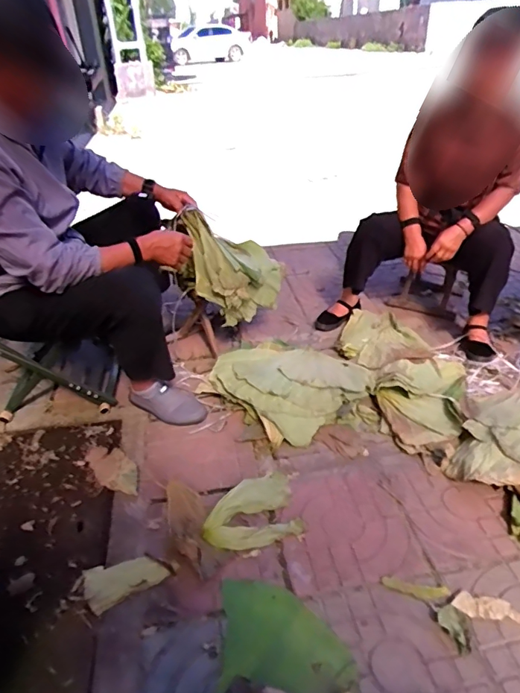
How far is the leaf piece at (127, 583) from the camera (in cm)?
100.8
